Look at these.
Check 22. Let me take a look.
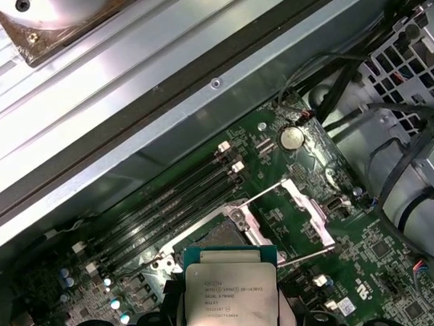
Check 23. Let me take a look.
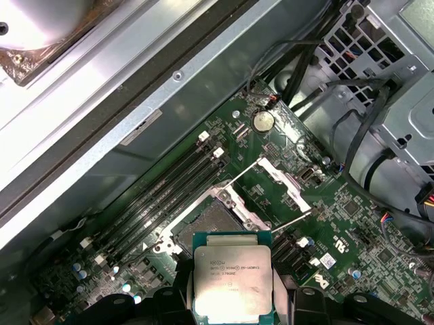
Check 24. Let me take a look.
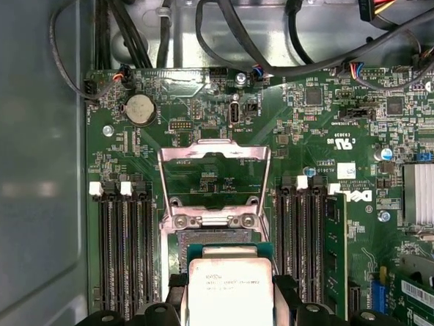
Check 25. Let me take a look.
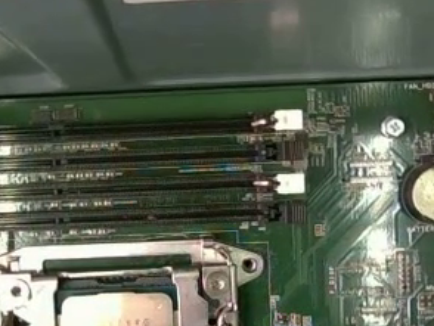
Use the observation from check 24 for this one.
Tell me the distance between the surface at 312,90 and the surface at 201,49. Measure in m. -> 0.088 metres.
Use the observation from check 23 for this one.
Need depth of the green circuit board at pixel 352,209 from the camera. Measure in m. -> 0.266 metres.
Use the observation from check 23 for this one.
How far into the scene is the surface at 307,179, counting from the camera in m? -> 0.265 metres.
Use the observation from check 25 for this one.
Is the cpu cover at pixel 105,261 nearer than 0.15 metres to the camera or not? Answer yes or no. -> No.
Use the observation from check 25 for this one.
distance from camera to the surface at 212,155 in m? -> 0.206 metres.
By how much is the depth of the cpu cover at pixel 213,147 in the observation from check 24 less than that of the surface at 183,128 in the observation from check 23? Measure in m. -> 0.035 metres.
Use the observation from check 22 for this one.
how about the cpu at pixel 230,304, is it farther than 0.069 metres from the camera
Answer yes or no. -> Yes.
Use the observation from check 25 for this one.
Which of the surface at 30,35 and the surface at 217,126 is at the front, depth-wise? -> The surface at 30,35.
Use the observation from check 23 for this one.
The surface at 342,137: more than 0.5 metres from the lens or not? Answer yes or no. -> No.
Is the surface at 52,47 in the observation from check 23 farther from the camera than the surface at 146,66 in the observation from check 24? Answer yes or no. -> Yes.
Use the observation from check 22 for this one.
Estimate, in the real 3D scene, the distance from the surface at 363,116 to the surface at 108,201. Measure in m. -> 0.244 metres.
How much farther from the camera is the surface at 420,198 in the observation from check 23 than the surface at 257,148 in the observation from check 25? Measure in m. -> 0.032 metres.
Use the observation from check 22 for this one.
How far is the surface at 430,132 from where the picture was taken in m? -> 0.208 metres.
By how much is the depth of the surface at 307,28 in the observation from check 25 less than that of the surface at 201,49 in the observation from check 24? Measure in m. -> 0.089 metres.
